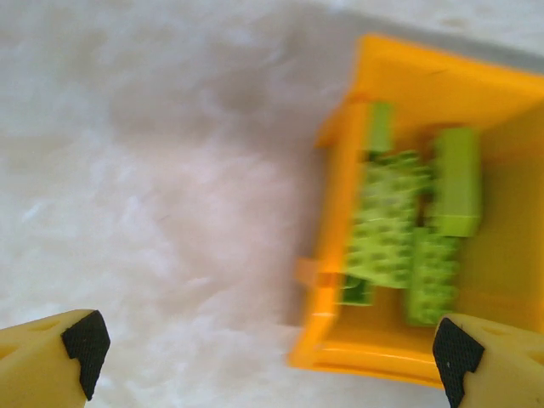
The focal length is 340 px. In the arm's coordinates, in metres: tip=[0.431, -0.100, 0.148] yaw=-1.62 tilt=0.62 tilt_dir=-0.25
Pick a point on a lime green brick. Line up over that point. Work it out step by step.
Lime green brick: at (429, 297)
Spot straight below the gripper: (240, 287)
Offset right in the image ≈ 0.118 m
Offset up in the image ≈ -0.004 m
Image right, in the arm's axes = (cos(yaw), sin(yaw)) = (cos(-1.62), sin(-1.62)) = (-0.049, -0.999)
Image up, in the arm's axes = (-sin(yaw), cos(yaw)) = (0.999, -0.049)
Move = offset right × image right + offset up × image up = 0.118 × (-0.049, -0.999) + (-0.004) × (0.999, -0.049) = (-0.010, -0.118) m
New position = tip + move = (0.431, -0.100) + (-0.010, -0.118) = (0.421, -0.218) m
Distance to move = √((-0.010)² + (-0.118)²) = 0.118 m
Lined up before the move (within 0.02 m)? 0.118 ≥ 0.02, so no
